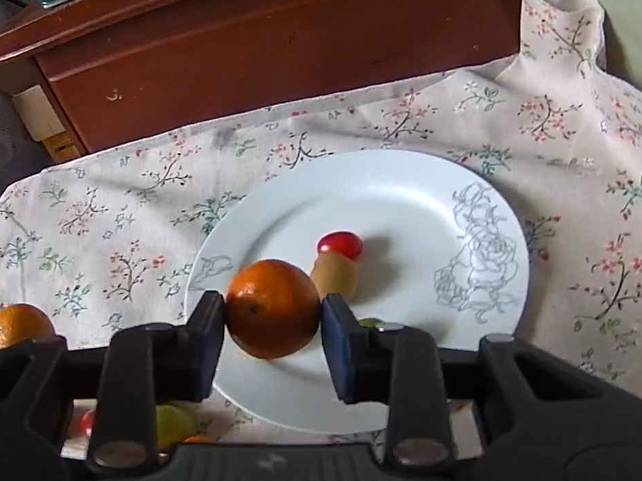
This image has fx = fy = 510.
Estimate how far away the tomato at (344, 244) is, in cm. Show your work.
True size ≈ 2.6 cm
Endpoints: (320, 239), (362, 248)
Size in the image = √((362 − 320)² + (248 − 239)²) = 43 px
Distance = focal length × true size / size in the image = 510 × 2.6 / 43 = 30.8 cm
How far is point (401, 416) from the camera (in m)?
0.066
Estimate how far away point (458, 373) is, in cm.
8.7
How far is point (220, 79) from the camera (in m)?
0.428
